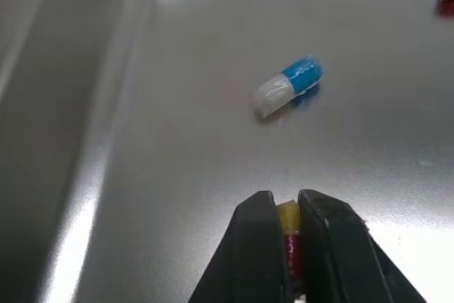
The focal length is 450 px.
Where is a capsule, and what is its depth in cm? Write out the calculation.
Location: (305, 72)
Opposite edges: (254, 108), (320, 63)
Apparent span = sqrt((320 - 254)^2 + (108 - 63)^2) = 80 px
Real span: about 2.1 cm
Depth = focal length * real span / apparent span = 450 * 2.1 / 80 = 11.8 cm
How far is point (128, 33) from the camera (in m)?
0.133
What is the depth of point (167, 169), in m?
0.115
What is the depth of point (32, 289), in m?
0.094
